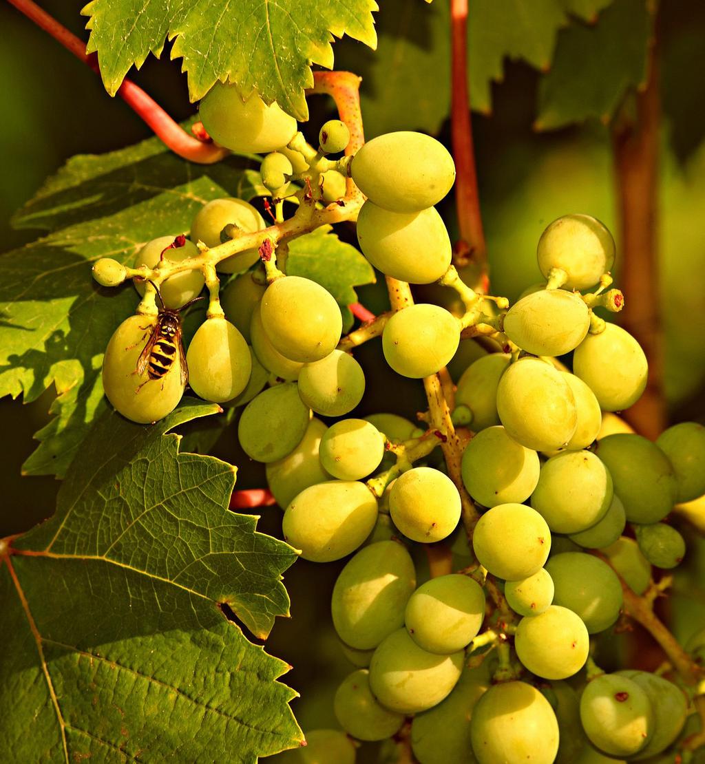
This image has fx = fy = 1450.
Prompt: Range to the green grape at pixel (133, 383) (cm)?
Response: 26.3 cm

Prompt: Estimate the green grape at pixel (133, 383)'s real width, not how big it looks in the image. Give it in cm.
Response: 1.5 cm

